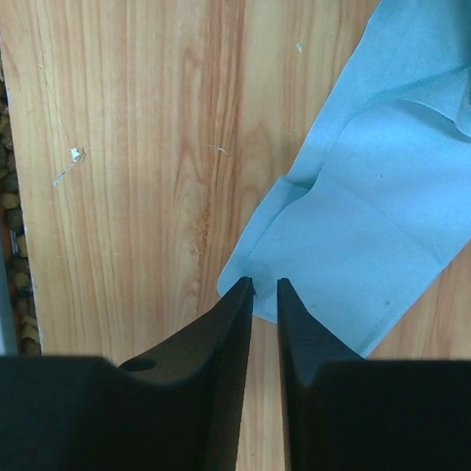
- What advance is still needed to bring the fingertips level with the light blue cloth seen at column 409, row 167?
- 2.5 cm
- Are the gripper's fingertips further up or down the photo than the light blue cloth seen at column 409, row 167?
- down
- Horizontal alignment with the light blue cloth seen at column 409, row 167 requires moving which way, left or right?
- right
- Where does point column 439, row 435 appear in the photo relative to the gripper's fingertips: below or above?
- below
